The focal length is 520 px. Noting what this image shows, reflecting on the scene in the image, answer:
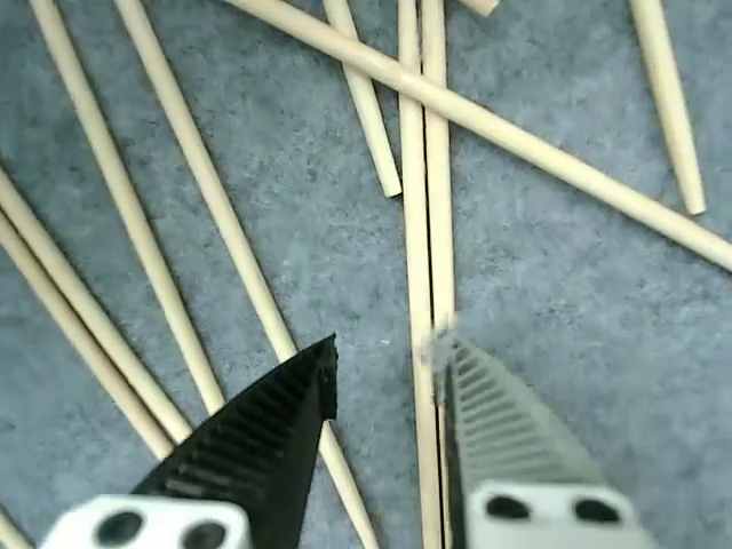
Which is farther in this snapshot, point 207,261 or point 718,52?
point 207,261

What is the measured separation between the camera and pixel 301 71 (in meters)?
0.131

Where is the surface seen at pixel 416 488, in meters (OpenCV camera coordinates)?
(0.015, 0.066, 0.159)

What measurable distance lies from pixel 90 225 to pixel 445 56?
109 mm

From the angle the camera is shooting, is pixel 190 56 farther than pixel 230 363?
No

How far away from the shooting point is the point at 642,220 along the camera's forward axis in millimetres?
129

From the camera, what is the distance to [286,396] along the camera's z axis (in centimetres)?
10.9

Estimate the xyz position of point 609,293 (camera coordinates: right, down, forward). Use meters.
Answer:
(0.063, 0.005, 0.135)

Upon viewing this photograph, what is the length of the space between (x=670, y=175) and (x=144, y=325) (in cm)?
14.9

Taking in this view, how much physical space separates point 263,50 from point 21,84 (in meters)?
0.070

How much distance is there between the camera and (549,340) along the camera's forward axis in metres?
0.141

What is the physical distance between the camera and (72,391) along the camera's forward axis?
167mm

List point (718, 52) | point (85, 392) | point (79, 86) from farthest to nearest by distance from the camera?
point (85, 392) > point (79, 86) > point (718, 52)

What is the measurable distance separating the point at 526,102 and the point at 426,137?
1.00 inches

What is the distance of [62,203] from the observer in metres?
0.150

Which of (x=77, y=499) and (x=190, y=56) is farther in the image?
(x=77, y=499)

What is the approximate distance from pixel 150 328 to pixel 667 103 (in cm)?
15.1

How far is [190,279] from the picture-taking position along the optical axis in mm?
150

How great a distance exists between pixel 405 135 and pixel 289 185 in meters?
0.034

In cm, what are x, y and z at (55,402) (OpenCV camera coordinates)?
(-10.1, 4.2, 16.9)

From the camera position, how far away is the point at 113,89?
0.139 metres

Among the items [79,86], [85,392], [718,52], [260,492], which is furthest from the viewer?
[85,392]

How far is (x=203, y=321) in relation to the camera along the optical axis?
15.3 cm
